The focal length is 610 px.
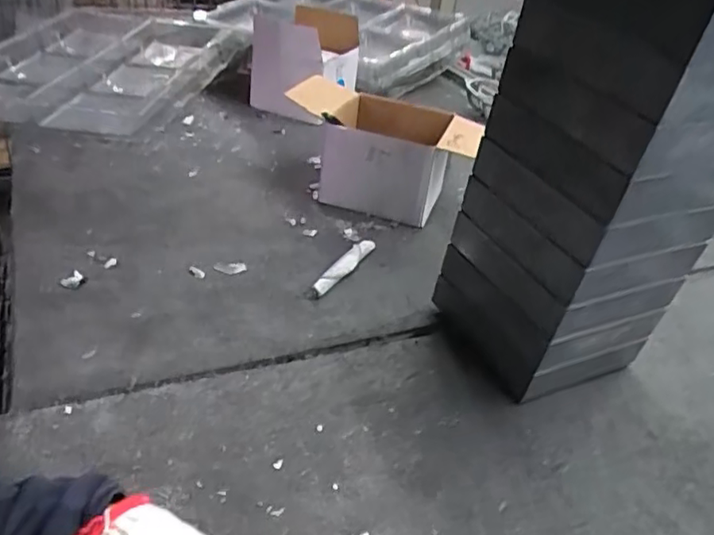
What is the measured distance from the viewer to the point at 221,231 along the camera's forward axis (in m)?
0.649

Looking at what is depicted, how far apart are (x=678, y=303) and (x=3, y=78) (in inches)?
40.09

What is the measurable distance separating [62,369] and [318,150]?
1.460ft

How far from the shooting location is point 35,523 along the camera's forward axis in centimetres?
25.1

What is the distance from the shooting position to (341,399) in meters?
0.471

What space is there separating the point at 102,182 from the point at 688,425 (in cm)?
65.7

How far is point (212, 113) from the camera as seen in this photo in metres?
0.933

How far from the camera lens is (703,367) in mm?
560

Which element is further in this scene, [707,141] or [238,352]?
[238,352]

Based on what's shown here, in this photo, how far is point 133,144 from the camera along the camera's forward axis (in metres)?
0.831

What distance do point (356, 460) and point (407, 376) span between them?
0.336 ft

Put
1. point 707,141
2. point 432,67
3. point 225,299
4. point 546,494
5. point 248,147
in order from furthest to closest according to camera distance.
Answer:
point 432,67 → point 248,147 → point 225,299 → point 546,494 → point 707,141

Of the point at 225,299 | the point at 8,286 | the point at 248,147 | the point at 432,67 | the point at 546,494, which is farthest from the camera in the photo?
the point at 8,286

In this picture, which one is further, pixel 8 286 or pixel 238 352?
pixel 8 286

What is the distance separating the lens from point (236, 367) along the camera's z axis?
0.482 m

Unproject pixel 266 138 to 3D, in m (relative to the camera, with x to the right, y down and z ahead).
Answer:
(-0.136, -0.193, 0.908)

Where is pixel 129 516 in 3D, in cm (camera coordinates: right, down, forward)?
(-9.5, 10.4, 25.2)

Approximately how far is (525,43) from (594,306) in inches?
7.51

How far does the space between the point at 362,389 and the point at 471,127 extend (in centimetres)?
34.7

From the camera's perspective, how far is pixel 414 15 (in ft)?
3.922

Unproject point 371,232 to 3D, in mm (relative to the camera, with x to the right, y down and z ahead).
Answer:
(16, -39, 682)

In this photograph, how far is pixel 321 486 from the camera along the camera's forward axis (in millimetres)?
403

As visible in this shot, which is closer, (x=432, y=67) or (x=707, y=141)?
(x=707, y=141)
